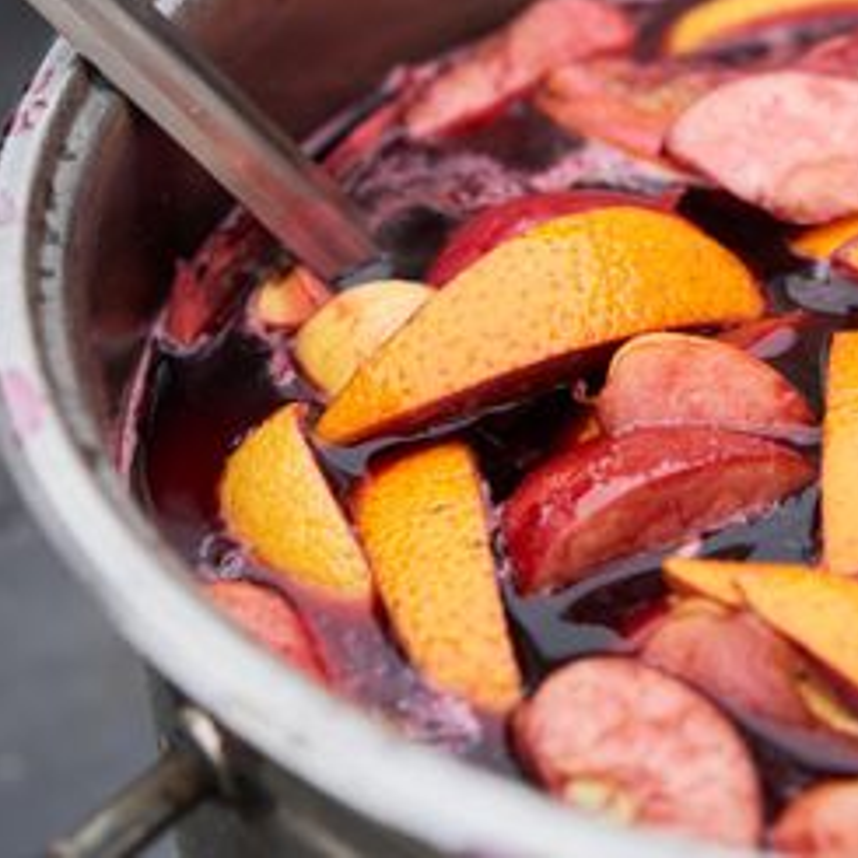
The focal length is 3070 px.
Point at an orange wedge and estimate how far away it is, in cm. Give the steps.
Pixel: (541, 316)
Edges: (320, 421), (716, 243)
Span in pixels = sqrt((716 - 320)^2 + (421 - 243)^2) = 434 px
True span: about 6.9 cm
Depth = focal length * true span / span in pixels = 3070 * 6.9 / 434 = 48.8 cm
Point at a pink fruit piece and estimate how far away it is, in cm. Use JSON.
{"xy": [842, 152], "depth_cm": 52.9}
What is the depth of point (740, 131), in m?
0.53
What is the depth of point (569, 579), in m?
0.47
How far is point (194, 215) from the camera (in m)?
0.54
